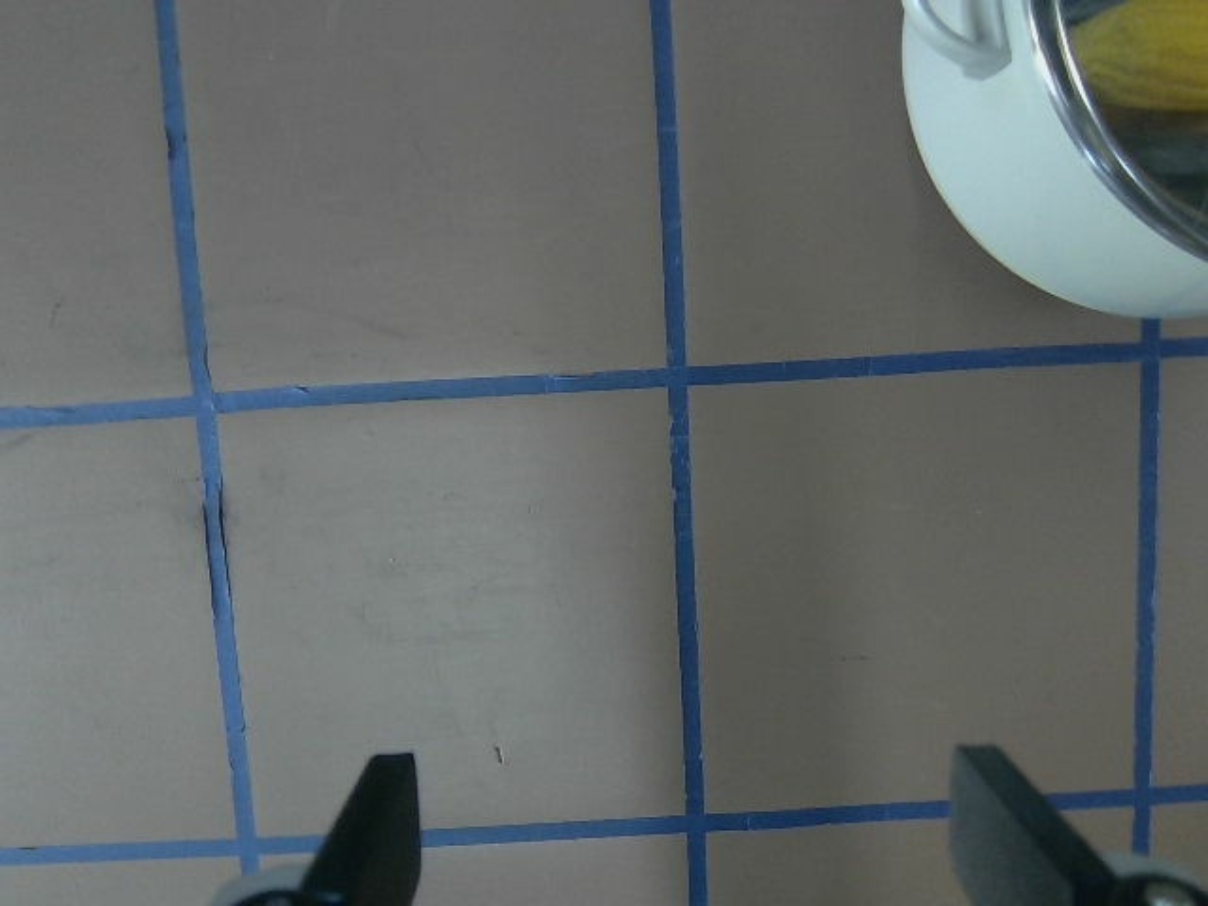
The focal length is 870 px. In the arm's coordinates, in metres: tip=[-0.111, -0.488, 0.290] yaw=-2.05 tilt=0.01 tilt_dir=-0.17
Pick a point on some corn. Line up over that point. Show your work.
Corn: at (1142, 51)
Spot straight below the gripper: (636, 515)
Gap right in the picture: about 0.197 m
Gap up in the picture: about 0.197 m
Picture right, in the arm's axes = (cos(yaw), sin(yaw)) = (cos(-2.05), sin(-2.05)) = (-0.461, -0.887)
Picture up, in the arm's axes = (-sin(yaw), cos(yaw)) = (0.887, -0.461)
Move = gap right * picture right + gap up * picture up = 0.197 * (-0.461, -0.887) + 0.197 * (0.887, -0.461) = (0.084, -0.266) m
Target = tip + move = (-0.111, -0.488) + (0.084, -0.266) = (-0.027, -0.754) m
Distance to move = sqrt(0.084^2 + (-0.266)^2) = 0.279 m
Lined up already (within 0.02 m)? 0.279 >= 0.02, so no
